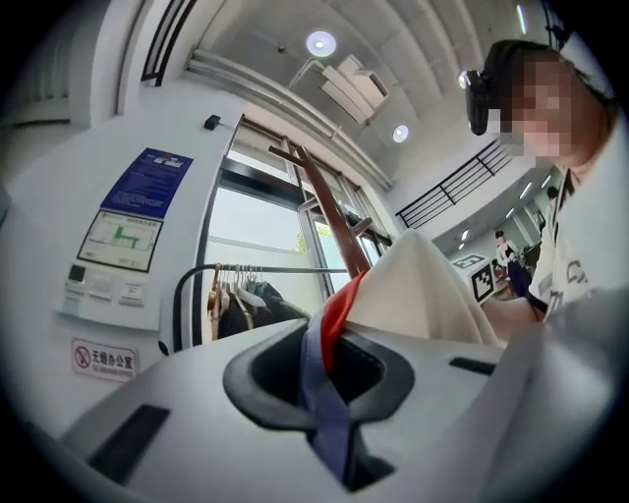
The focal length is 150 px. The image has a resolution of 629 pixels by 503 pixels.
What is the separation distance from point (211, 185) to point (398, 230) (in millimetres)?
3807

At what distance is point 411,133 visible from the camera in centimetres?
390.8

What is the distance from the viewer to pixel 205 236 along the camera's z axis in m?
0.757

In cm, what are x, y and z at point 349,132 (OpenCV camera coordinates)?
(104.0, -322.3, 346.9)

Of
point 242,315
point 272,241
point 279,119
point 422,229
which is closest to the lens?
point 242,315

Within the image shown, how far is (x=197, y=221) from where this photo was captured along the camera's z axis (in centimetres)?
52.5

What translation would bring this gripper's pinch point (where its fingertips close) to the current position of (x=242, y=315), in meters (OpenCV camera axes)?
(-0.148, 0.084, 0.156)

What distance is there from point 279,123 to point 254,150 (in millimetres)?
1056

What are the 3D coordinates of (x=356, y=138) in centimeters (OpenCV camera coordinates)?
(137.2, -340.6, 390.4)

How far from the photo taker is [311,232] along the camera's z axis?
143.3 centimetres

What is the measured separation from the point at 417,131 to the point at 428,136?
1.674 feet

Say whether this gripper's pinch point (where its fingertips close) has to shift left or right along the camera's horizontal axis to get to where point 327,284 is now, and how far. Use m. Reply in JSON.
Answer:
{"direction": "right", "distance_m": 0.120}

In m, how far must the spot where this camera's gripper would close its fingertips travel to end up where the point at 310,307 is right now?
1.066

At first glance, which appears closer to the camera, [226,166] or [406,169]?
[226,166]

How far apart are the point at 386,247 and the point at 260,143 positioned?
129.04 inches

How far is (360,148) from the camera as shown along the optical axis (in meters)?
3.311

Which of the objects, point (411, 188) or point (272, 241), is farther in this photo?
point (411, 188)

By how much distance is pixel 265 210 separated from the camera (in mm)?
1359

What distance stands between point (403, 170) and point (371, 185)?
159.2 centimetres

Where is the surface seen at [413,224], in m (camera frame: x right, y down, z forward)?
(3.124, -0.706, 4.044)

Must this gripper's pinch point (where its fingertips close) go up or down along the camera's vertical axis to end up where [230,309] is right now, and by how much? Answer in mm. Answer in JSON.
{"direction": "down", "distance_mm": 75}

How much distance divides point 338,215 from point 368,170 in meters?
4.679

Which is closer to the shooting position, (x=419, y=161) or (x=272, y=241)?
(x=272, y=241)

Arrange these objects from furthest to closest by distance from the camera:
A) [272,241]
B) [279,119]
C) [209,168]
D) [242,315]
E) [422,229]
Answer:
[422,229], [279,119], [272,241], [209,168], [242,315]

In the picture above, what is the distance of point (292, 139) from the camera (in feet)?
8.799

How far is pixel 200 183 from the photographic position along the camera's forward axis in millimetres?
607

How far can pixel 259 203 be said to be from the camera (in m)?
1.352
